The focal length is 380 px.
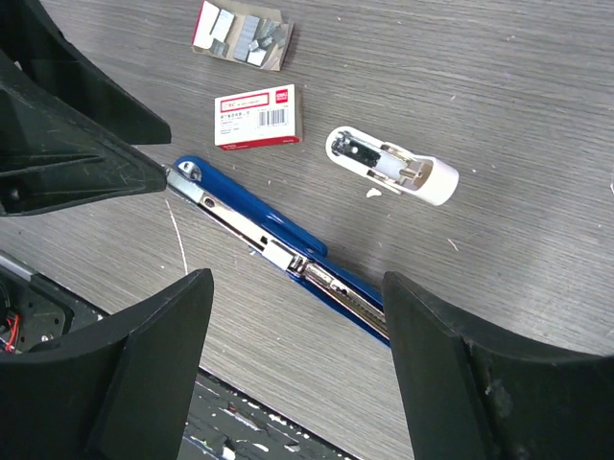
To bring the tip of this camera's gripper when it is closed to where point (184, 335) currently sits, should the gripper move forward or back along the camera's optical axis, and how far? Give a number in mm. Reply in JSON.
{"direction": "back", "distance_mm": 33}

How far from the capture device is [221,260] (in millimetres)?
317

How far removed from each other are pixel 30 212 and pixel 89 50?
24.6cm

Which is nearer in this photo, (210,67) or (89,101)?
(89,101)

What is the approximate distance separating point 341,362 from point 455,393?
8.40 inches

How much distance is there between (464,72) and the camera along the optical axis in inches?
9.74

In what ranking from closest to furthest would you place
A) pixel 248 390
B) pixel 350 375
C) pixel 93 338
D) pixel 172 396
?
pixel 93 338 → pixel 172 396 → pixel 350 375 → pixel 248 390

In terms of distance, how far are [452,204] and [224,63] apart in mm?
213

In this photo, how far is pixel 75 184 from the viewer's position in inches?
7.79

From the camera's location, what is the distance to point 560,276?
0.23 metres

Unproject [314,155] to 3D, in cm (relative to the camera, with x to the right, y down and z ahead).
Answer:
(0.9, -6.0, 28.6)

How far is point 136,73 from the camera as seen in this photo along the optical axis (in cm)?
34.1

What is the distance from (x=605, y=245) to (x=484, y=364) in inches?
8.56

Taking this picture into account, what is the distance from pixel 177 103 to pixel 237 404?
0.863ft

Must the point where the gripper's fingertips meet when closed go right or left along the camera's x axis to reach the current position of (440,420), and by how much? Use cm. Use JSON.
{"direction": "right", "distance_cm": 3.5}

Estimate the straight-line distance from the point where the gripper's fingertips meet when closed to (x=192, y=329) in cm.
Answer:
4.4

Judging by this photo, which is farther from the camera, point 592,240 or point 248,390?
point 248,390

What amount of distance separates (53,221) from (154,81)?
0.18 m

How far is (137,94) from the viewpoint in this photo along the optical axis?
0.34 meters

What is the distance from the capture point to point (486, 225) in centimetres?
24.6

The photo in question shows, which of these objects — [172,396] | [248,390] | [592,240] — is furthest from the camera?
[248,390]

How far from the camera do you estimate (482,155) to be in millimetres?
246

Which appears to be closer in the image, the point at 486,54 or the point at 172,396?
the point at 172,396

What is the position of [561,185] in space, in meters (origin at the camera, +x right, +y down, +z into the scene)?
(0.161, -0.030, 0.231)

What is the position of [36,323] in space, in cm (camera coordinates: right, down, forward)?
(-27.3, 9.2, 38.4)

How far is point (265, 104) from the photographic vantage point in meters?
0.28

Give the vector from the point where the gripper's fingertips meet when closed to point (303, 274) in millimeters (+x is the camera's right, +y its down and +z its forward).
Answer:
(3, 10, 114)
